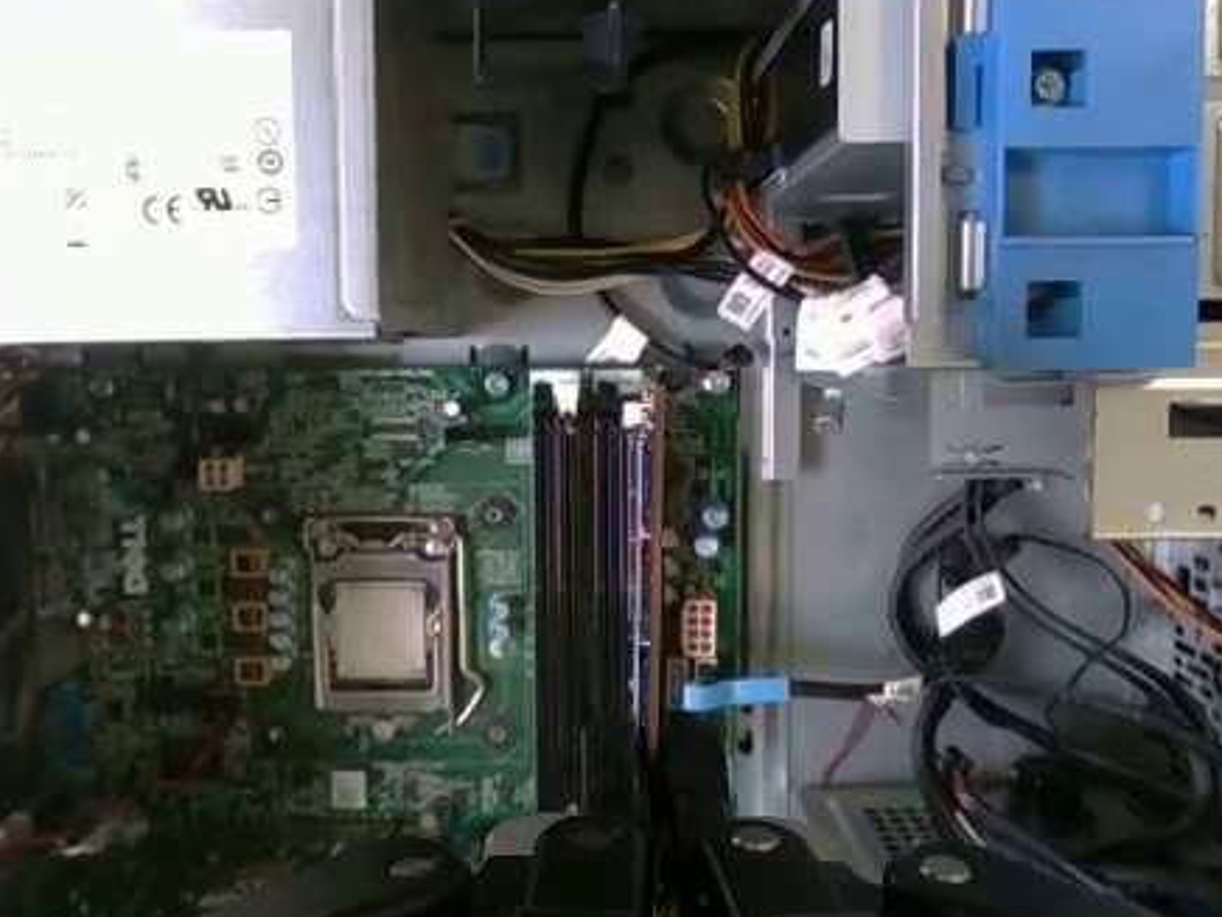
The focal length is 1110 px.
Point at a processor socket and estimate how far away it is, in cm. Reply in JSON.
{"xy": [388, 593], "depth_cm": 36.8}
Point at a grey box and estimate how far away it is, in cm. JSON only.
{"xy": [96, 144], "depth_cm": 22.1}
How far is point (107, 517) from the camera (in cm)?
37.2
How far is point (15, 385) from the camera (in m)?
0.340
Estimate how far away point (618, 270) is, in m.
0.364
